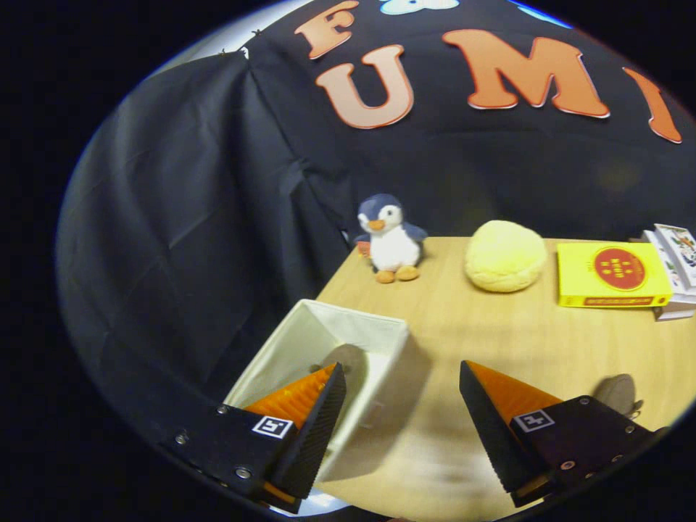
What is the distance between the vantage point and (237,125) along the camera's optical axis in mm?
635

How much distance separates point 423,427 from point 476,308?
0.901 ft

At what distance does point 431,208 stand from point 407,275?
0.280m

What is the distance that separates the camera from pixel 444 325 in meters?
0.410

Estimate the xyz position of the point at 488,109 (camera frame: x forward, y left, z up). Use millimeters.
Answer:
(361, -284, 405)

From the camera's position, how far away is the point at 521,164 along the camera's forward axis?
404mm

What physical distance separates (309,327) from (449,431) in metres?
0.302

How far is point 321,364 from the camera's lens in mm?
405

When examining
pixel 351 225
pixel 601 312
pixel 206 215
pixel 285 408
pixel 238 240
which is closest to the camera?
pixel 285 408

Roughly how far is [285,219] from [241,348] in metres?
0.552

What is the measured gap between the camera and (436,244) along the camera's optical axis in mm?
620

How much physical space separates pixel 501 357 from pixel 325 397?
13.53 inches

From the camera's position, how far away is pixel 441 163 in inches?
21.44

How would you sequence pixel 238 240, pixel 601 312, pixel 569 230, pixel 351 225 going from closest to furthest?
pixel 601 312 → pixel 569 230 → pixel 238 240 → pixel 351 225

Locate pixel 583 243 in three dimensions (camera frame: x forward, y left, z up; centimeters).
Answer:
(32.6, -50.1, 5.4)

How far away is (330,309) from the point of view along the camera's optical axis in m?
0.343

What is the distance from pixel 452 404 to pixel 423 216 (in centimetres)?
60.3

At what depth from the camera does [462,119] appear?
16.59 inches

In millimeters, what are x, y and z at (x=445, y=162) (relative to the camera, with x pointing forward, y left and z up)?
(536, -240, 301)

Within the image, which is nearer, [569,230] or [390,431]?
[390,431]

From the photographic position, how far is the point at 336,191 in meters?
0.853

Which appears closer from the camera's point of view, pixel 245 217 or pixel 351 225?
pixel 245 217

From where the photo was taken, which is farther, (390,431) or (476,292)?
(476,292)
